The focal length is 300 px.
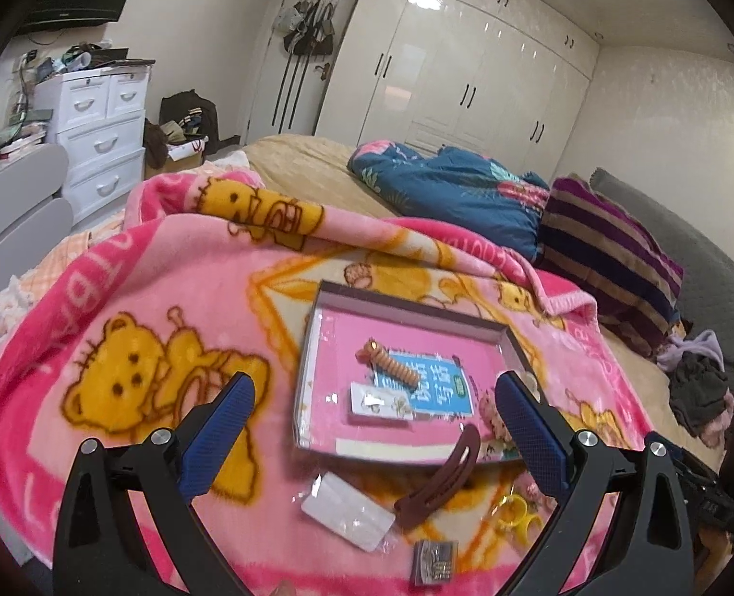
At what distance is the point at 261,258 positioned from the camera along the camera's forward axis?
0.429 m

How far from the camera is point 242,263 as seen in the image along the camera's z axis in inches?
15.90

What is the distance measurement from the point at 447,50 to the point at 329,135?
4.428ft

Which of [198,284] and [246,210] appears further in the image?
[246,210]

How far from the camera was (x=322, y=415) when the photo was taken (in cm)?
26.7

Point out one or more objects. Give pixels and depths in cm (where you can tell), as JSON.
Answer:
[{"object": "small metal comb", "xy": [433, 560]}, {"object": "clear packet", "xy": [347, 509]}, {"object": "earring card", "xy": [381, 400], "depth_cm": 28.5}, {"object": "brown hair clip", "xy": [443, 481], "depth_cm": 20.6}, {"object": "striped pillow", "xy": [608, 257], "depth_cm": 58.4}, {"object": "shallow box tray", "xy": [412, 308], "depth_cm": 41.1}]

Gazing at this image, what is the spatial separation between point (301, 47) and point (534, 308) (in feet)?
10.308

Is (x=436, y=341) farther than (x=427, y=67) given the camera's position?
No

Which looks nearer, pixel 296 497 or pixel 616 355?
pixel 296 497

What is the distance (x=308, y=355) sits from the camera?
321 mm

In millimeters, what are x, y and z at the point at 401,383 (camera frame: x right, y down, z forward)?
(39, 98, 325)

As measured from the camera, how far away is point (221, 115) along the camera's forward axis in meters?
2.235

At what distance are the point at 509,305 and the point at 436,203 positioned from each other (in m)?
0.321

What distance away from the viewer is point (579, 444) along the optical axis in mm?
60

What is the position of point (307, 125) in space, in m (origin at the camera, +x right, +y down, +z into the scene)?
(-0.635, -1.826, 2.708)

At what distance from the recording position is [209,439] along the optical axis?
0.073 m

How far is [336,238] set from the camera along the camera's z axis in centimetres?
49.2

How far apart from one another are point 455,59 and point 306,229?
2566 mm
